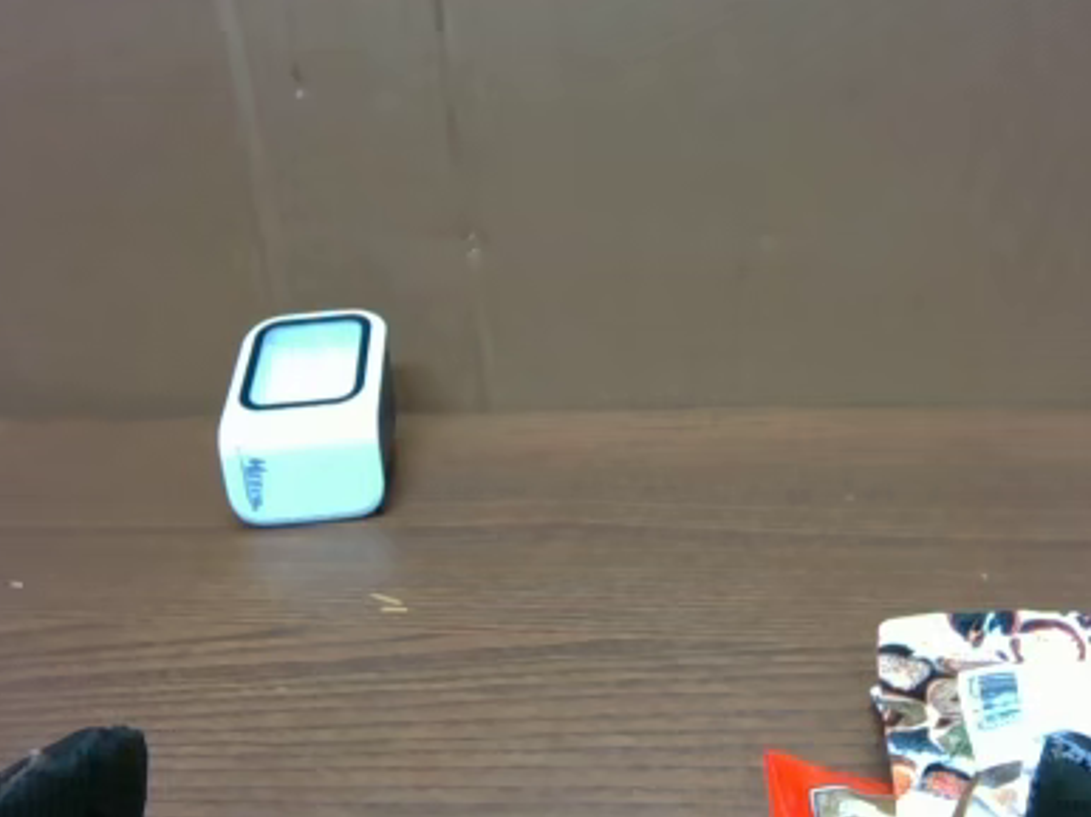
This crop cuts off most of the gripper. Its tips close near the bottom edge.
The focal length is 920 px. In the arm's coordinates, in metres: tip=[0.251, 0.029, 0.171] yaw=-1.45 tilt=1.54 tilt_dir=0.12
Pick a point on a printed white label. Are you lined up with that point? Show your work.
Printed white label: pixel (1024, 702)
Going straight down, the gripper lands: below the image
Offset right in the image ≈ 0.124 m
Offset up in the image ≈ 0.144 m
Image right, in the arm's axes = (cos(yaw), sin(yaw)) = (cos(-1.45), sin(-1.45)) = (0.121, -0.993)
Image up, in the arm's axes = (-sin(yaw), cos(yaw)) = (0.993, 0.121)
Move = offset right × image right + offset up × image up = 0.124 × (0.121, -0.993) + 0.144 × (0.993, 0.121) = (0.158, -0.106) m
Goal = tip + move = (0.251, 0.029) + (0.158, -0.106) = (0.409, -0.077) m
Length of the move = √(0.158² + (-0.106)²) = 0.190 m
Lined up (within 0.02 m)? 0.190 ≥ 0.02, so no
